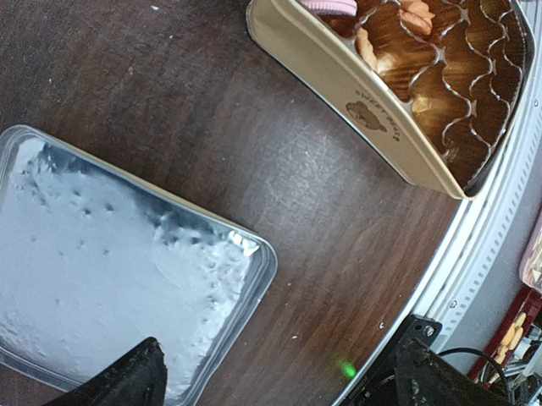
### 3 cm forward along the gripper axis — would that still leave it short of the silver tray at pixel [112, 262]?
yes

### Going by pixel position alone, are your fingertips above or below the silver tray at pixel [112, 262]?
The fingertips appear below the silver tray at pixel [112, 262] in the image.

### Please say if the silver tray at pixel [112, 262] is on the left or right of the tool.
Measured against the claw, the silver tray at pixel [112, 262] lies left.

